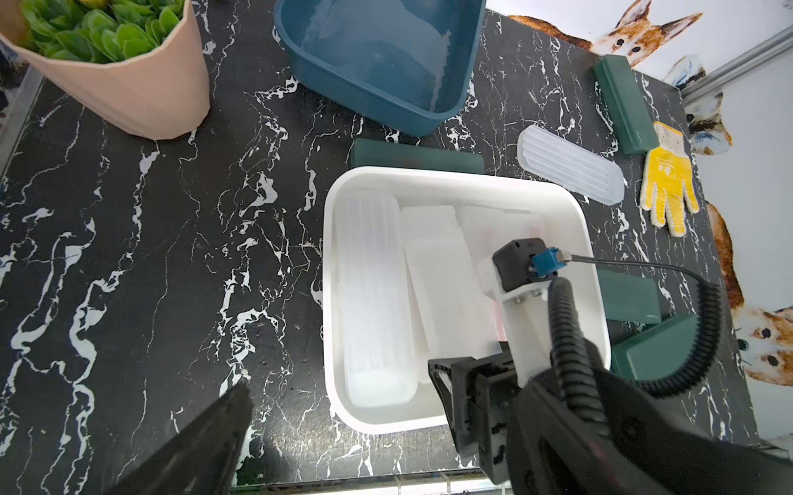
> how far is the hand from the white storage box seen at 419,188 at the finger tips
[A] 59 mm
[B] 161 mm
[C] 97 mm
[D] 267 mm
D
